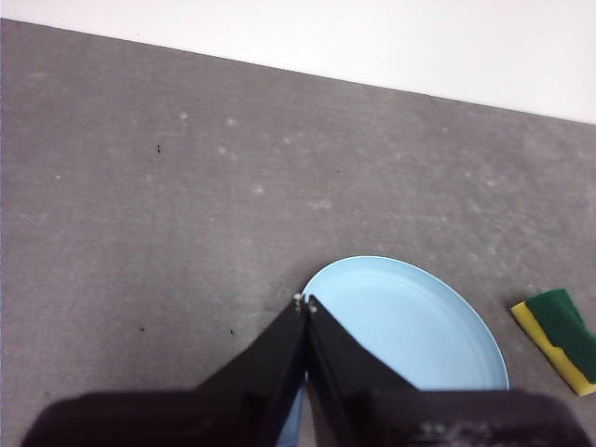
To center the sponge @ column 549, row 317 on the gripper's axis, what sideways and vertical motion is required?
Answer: 25.0 centimeters right, then 16.9 centimeters down.
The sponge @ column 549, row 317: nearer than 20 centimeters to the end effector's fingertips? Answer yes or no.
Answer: No.
